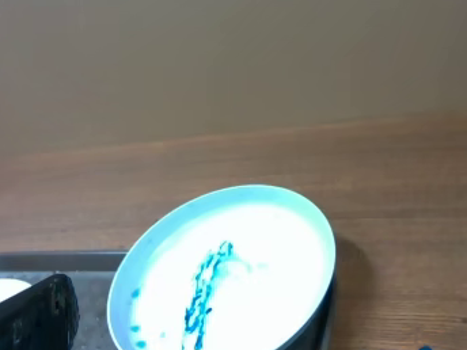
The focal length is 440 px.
1. How far to the left or right of where the gripper is pointing is the dark grey tray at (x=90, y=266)? Roughly is fine.
8 in to the left
2. Is the tool tip left of the white plate at (x=249, y=234)? Answer yes or no.
no
3. How far is the white plate at (x=249, y=234) beyond where the jaws currently end, along the gripper axis? Roughly is fine.
10 in
